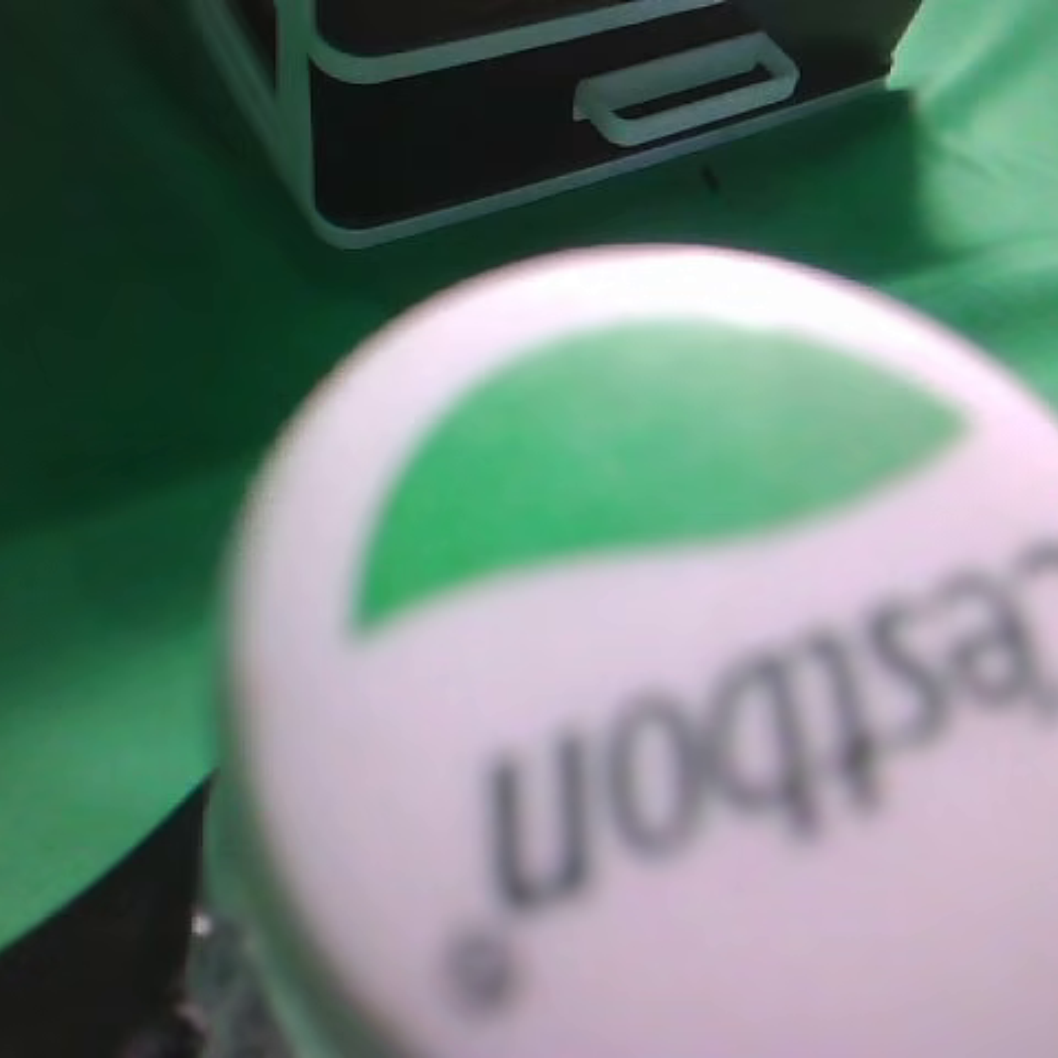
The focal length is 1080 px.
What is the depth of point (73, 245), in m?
0.475
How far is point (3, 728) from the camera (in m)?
0.373
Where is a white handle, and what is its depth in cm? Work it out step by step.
Pixel: (600, 100)
Endpoints: (676, 55), (695, 126)
Size in pixels = √((695 − 676)² + (126 − 55)²) = 73 px
Real size ≈ 3.4 cm
Distance = focal length × real size ÷ size in pixels = 1080 × 3.4 ÷ 73 = 50.3 cm
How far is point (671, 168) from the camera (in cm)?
54.9
